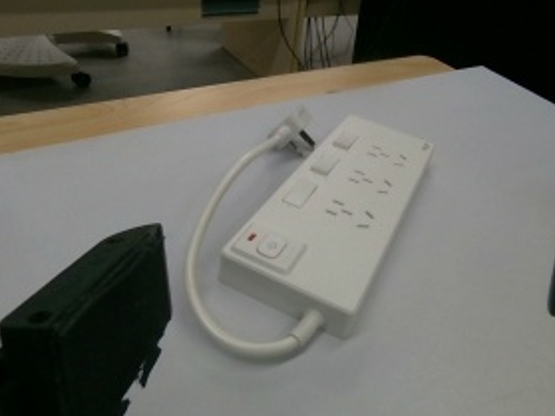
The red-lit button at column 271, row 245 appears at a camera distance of 0.258 metres.
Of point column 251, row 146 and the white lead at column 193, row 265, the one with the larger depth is point column 251, row 146.
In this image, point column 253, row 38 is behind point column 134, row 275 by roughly 1.906 metres.
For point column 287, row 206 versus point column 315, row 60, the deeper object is point column 315, row 60.
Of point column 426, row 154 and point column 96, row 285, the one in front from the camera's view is point column 96, row 285.
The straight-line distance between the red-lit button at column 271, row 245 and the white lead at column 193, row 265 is 0.046 metres.
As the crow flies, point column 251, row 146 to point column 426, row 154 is 0.153 metres.
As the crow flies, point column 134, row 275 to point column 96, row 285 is 0.009 metres.
